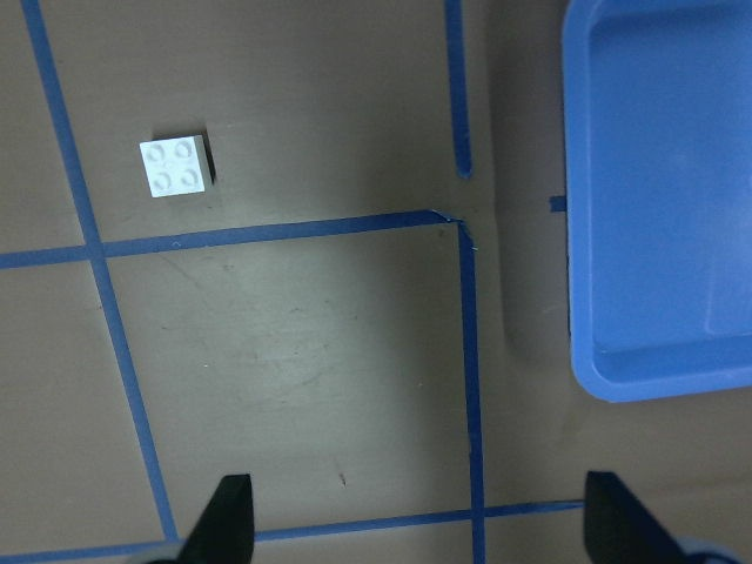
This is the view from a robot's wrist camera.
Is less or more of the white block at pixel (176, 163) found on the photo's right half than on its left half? less
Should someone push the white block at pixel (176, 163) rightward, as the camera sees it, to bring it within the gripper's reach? yes
